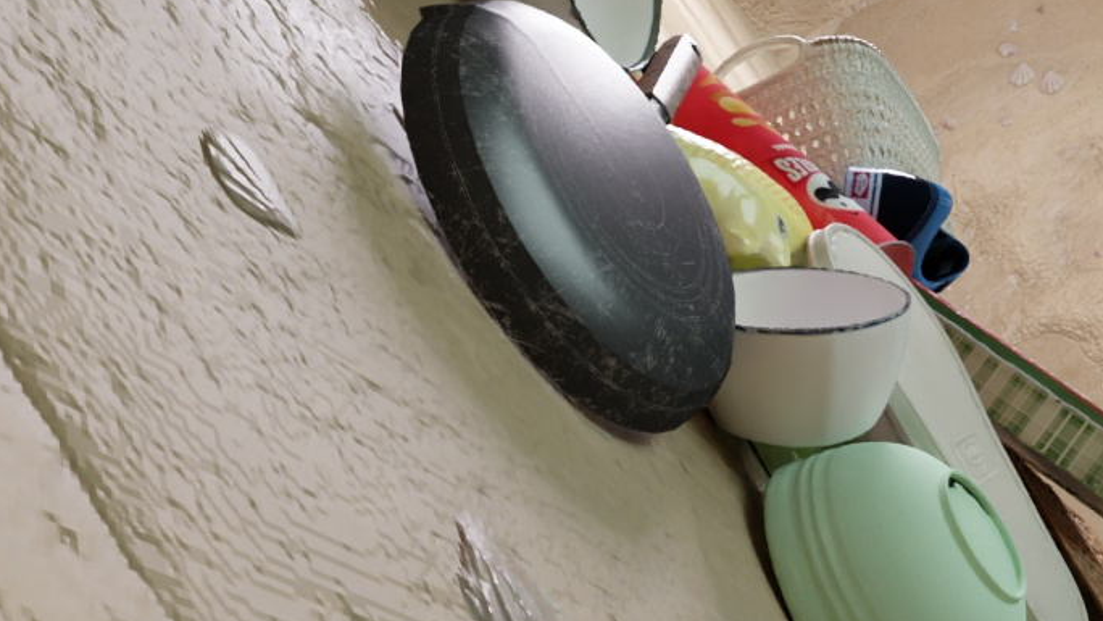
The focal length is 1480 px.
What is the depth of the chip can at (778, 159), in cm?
99.5
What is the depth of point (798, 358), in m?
0.711
